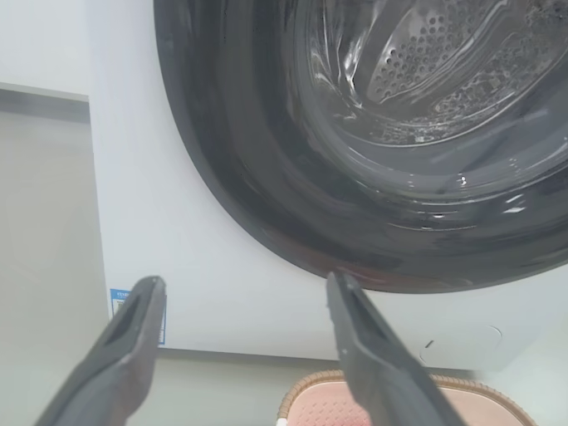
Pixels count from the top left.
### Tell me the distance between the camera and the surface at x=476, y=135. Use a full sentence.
The estimated depth of the surface at x=476, y=135 from the camera is 36.9 centimetres.

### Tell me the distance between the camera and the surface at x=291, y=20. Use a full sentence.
The estimated depth of the surface at x=291, y=20 from the camera is 29.5 centimetres.

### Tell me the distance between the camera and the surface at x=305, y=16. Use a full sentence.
The estimated depth of the surface at x=305, y=16 from the camera is 30.1 centimetres.

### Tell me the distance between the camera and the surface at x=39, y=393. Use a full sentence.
The estimated depth of the surface at x=39, y=393 from the camera is 46.6 centimetres.

